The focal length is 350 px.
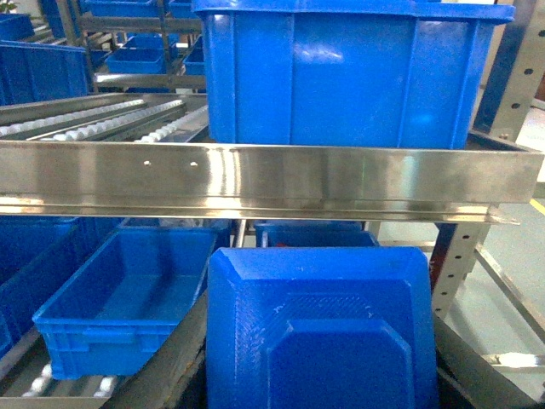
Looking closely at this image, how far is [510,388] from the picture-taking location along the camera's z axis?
0.064m

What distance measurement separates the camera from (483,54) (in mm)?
391

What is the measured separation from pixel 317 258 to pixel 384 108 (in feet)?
1.269

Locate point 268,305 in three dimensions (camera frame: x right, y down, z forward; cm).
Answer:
(-0.2, 1.7, 6.2)

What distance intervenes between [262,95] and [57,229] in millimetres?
1013

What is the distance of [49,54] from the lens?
3.397 feet

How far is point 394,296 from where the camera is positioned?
0.209ft

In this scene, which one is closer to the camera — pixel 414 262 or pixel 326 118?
pixel 414 262

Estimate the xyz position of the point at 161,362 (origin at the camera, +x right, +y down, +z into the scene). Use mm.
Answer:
(-22, 28, 64)

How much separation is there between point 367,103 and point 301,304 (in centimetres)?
38.9

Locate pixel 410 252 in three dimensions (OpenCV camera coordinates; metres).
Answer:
(0.026, 0.008, 0.070)

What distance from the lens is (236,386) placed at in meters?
0.061

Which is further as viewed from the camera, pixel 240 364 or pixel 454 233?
pixel 454 233

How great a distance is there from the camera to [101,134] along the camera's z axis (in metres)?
0.722

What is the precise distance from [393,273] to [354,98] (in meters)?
0.377

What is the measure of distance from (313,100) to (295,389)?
38.6 cm

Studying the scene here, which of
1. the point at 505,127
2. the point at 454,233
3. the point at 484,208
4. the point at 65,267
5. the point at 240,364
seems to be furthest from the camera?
the point at 65,267

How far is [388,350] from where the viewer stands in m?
0.061

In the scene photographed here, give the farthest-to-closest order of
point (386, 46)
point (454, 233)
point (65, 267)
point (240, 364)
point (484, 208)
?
point (65, 267) → point (454, 233) → point (484, 208) → point (386, 46) → point (240, 364)

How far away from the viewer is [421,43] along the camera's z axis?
0.383 meters

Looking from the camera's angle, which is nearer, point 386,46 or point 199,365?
point 199,365

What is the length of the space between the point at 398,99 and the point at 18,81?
1008 mm

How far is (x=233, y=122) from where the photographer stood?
416 millimetres
